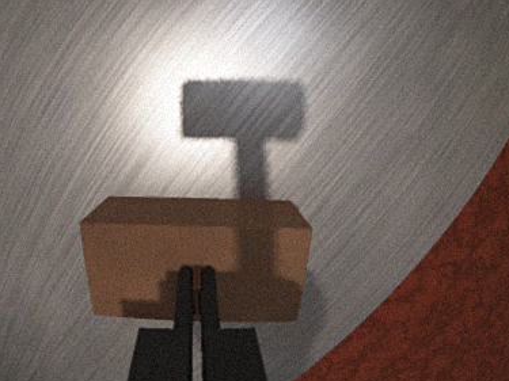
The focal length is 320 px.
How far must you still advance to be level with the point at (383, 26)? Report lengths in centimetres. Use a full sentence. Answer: The axial distance from the jaws to the point at (383, 26) is 4.8 cm.
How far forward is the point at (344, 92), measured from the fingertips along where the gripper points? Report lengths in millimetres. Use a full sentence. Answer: Moving straight along its axis, the tool tip reaches the level of the point at (344, 92) after 48 mm.
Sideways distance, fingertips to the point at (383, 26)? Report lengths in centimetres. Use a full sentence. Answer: The left/right displacement of the point at (383, 26) relative to the tool tip is 11.9 cm to the right.
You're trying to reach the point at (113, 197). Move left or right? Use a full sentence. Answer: The point at (113, 197) lies to the gripper's left.
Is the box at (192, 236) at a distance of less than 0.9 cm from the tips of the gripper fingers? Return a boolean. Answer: False
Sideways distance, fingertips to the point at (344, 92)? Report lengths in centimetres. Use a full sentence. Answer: The sideways correction needed to align the end effector with the point at (344, 92) is 9.1 cm to the right.
